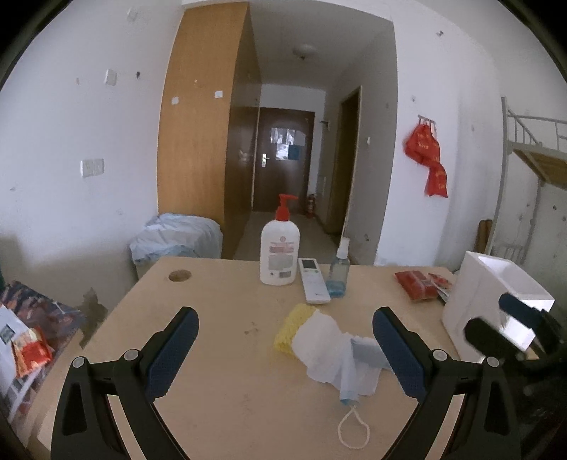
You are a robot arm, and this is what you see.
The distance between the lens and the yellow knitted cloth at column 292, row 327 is 32.0 centimeters.
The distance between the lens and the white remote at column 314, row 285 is 46.1 centimeters.
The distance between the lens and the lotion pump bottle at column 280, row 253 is 44.9 centimeters.
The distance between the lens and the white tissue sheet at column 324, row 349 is 30.9 centimeters.
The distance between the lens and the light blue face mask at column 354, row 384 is 21.3 centimeters.
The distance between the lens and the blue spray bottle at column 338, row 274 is 43.8 centimeters.
